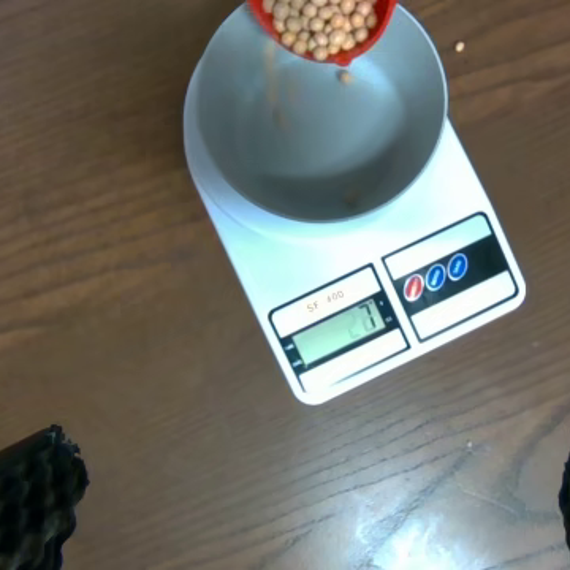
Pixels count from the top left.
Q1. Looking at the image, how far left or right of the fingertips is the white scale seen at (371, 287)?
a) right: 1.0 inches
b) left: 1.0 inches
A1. a) right: 1.0 inches

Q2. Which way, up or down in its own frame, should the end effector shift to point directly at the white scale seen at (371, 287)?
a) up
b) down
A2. b) down

